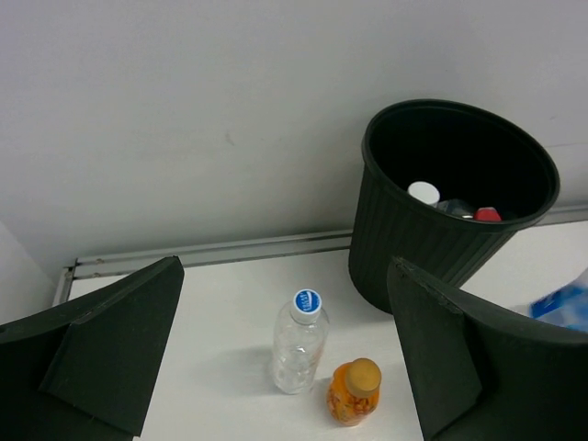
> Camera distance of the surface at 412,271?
Depth: 5 in.
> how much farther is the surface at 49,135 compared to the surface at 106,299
Something like 15 in.
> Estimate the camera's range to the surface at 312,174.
25 in, roughly.
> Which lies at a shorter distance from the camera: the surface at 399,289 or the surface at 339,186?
The surface at 399,289, I think.
